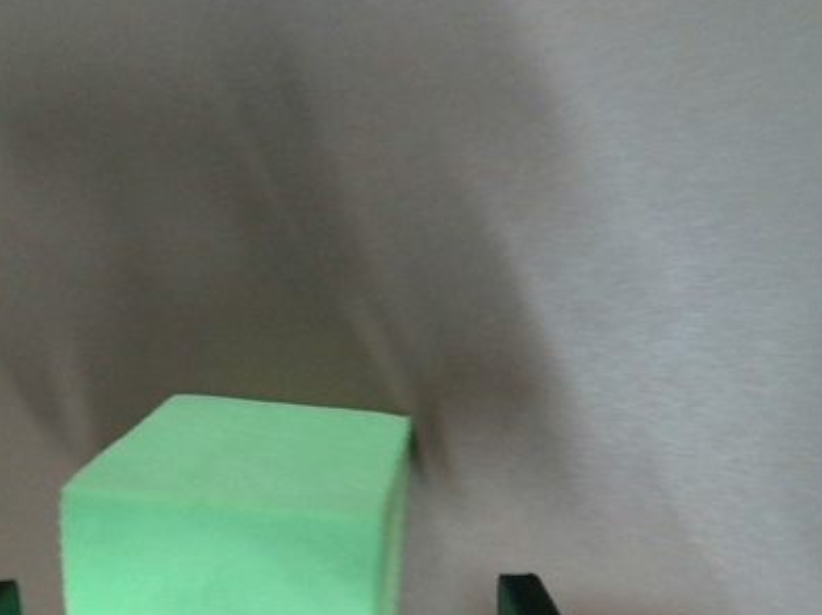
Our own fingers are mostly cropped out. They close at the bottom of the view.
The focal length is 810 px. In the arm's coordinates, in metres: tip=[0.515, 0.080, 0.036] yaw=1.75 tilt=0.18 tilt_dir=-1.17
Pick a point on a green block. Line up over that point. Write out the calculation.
Green block: at (232, 609)
Spot straight below the gripper: (262, 586)
Error right in the picture: about 0.001 m
Error up in the picture: about 0.009 m (measured parallel to the ground, though from here the point appears below the landing spot)
Picture right, in the arm's axes = (cos(yaw), sin(yaw)) = (cos(1.75), sin(1.75)) = (-0.178, 0.984)
Picture up, in the arm's axes = (-sin(yaw), cos(yaw)) = (-0.984, -0.178)
Move = error right * picture right + error up * picture up = 0.001 * (-0.178, 0.984) + 0.009 * (-0.984, -0.178) = (-0.009, -0.001) m
Target = tip + move = (0.515, 0.080) + (-0.009, -0.001) = (0.506, 0.079) m
Length of the move = sqrt((-0.009)^2 + (-0.001)^2) = 0.009 m
Lined up before the move (within 0.02 m)? 0.009 < 0.02, so yes
